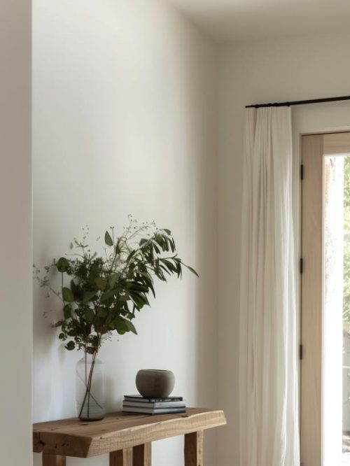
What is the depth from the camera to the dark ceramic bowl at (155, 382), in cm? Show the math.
Edges: (135, 384), (174, 384)
Actual size parallel to the image plane ≈ 18.0 cm
Size in pixels = 174 - 135 = 39 px
Focal length ≈ 780 px
Distance from the camera = focal length · actual size / size in pixels = 780 · 18.0 / 39 = 360.0 cm
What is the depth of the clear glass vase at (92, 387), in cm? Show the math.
Edges: (90, 355), (91, 421)
Actual size parallel to the image plane ≈ 27.8 cm
Size in pixels = √((91 - 90)² + (421 - 355)²) = 66 px
Distance from the camera = focal length · actual size / size in pixels = 780 · 27.8 / 66 = 328.5 cm
